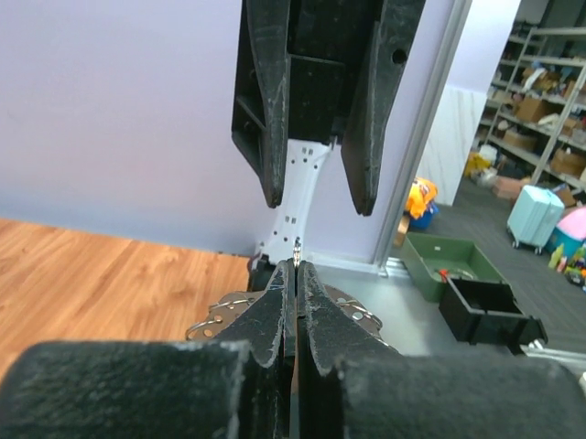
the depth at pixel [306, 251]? 36.7 in.
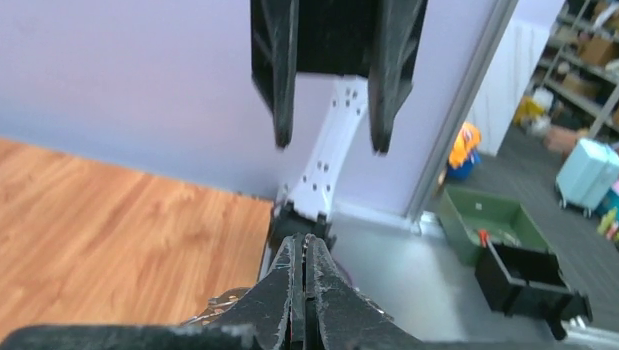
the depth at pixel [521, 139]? 185.9 in.
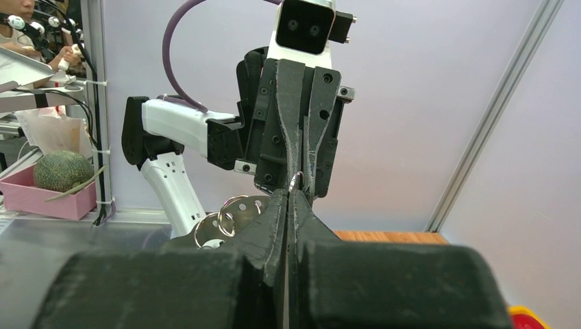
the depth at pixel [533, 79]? 29.8 in.
